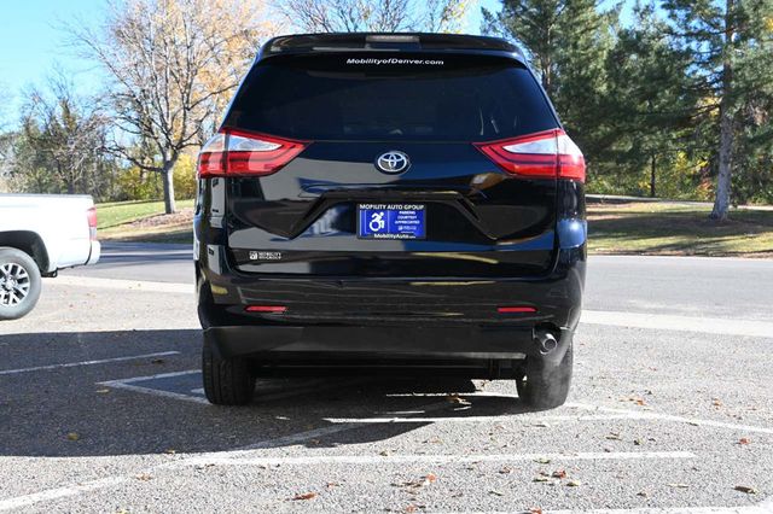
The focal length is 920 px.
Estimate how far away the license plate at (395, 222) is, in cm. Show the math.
Opposite edges: (357, 221), (425, 221)
Real size ≈ 30.8 cm
Size in the image = 425 − 357 = 68 px
Distance from the camera = focal length × real size / size in the image = 920 × 30.8 / 68 = 416.7 cm
